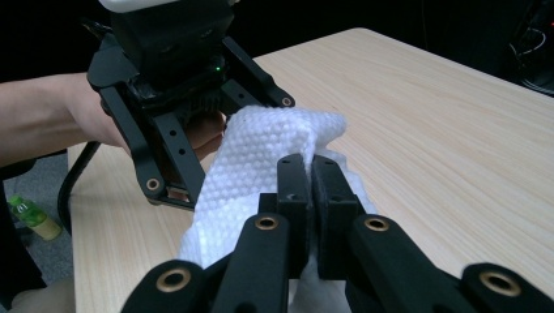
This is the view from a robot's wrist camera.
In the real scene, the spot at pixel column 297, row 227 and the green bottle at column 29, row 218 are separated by 48.8 inches, point to point.
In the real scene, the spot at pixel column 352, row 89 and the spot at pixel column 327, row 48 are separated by 6.3 inches, point to point.
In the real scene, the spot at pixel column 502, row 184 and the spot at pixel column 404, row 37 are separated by 53.2 inches, point to point.
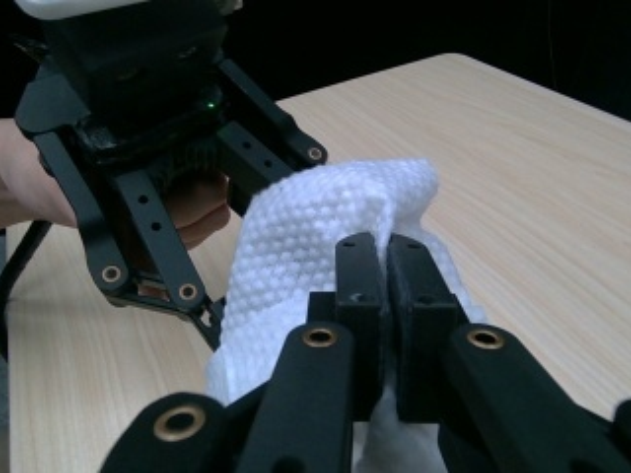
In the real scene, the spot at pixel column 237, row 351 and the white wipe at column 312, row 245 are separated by 1.1 inches, point to point.
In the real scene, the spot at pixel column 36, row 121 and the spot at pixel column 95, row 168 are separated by 0.8 inches, point to point.
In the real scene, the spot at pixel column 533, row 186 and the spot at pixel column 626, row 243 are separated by 3.5 inches, point to point.
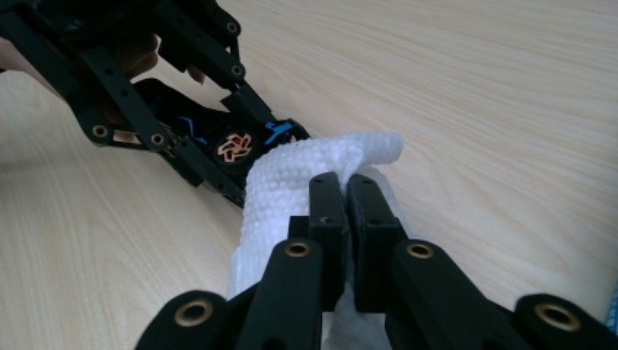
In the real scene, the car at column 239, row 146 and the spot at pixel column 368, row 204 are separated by 3.6 inches, point to point.
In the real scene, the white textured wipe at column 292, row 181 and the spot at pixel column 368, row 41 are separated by 9.9 inches, point to point.
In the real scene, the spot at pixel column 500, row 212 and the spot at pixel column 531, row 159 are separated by 1.8 inches, point to point.
